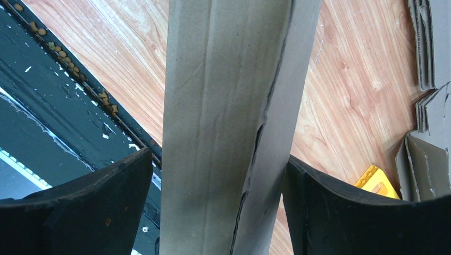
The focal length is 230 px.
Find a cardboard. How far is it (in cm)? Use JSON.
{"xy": [239, 51], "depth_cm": 9.6}
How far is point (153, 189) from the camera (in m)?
0.318
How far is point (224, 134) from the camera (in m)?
0.106
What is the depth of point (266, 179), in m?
0.120
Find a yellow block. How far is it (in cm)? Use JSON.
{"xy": [373, 180], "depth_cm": 36.5}
